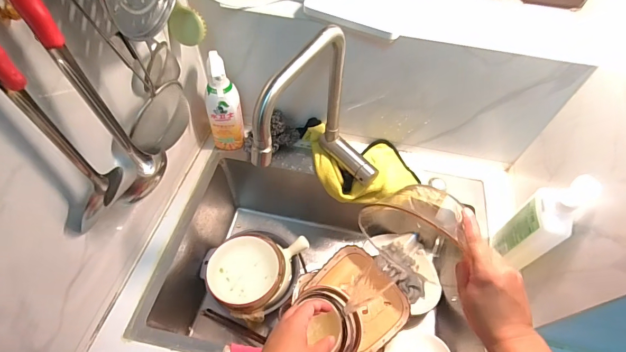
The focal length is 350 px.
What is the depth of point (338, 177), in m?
0.709
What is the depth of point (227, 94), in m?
0.660
